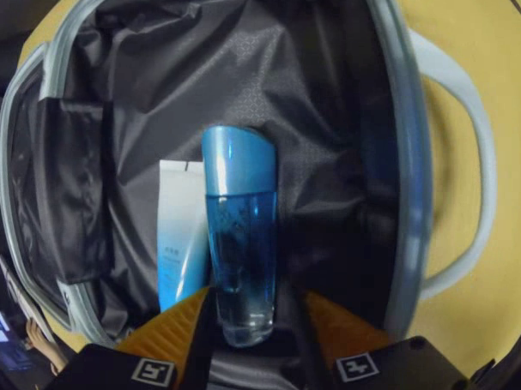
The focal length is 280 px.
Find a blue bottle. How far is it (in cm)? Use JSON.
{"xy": [240, 155], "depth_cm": 13.1}
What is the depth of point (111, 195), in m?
0.224
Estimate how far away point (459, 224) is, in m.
0.166
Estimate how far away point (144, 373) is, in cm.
6.3
